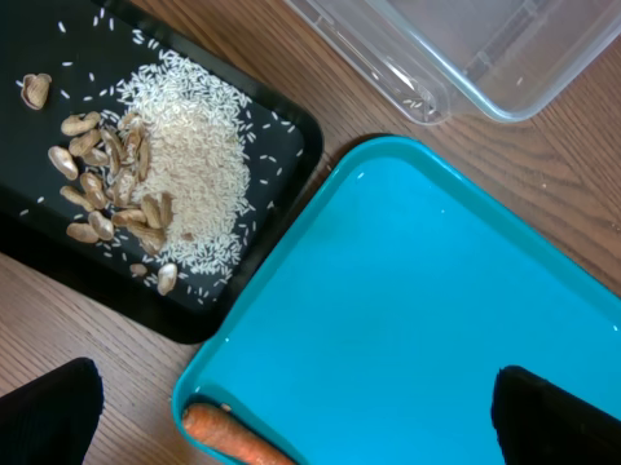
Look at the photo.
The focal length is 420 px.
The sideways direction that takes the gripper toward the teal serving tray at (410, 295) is right.
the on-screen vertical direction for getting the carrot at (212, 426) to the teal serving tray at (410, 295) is up
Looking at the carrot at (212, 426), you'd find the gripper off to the right in this shot.
